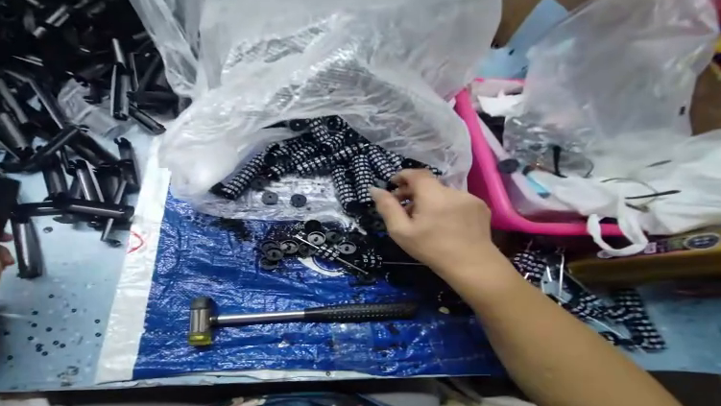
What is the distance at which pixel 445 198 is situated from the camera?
0.290 meters

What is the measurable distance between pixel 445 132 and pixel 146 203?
1.097ft

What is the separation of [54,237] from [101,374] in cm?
21.3

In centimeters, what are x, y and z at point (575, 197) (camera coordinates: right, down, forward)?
(21.9, -0.1, 38.9)

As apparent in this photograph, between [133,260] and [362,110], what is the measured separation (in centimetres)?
29.8

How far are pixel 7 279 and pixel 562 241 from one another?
2.222 ft

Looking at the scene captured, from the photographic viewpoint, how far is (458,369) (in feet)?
1.103

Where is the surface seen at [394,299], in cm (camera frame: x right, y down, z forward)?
(3.8, 15.2, 35.5)

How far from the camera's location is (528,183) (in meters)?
0.411

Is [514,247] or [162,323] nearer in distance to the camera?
[162,323]

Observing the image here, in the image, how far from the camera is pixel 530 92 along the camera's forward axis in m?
0.506

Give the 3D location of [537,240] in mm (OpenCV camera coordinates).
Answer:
(221, 70, 451)

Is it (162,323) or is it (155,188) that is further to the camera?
(155,188)

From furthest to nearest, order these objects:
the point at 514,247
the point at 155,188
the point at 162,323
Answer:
1. the point at 514,247
2. the point at 155,188
3. the point at 162,323

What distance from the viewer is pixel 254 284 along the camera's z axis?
31.3 centimetres

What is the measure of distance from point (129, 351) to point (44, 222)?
23.0 centimetres

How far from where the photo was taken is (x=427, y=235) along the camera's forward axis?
0.923 feet

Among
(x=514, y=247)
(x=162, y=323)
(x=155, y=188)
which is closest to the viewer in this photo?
(x=162, y=323)

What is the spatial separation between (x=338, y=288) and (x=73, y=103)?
1.630 ft

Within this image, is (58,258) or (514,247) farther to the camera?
(514,247)

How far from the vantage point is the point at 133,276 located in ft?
0.880

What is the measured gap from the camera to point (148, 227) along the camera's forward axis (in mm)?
305

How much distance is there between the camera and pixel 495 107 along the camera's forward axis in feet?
1.661
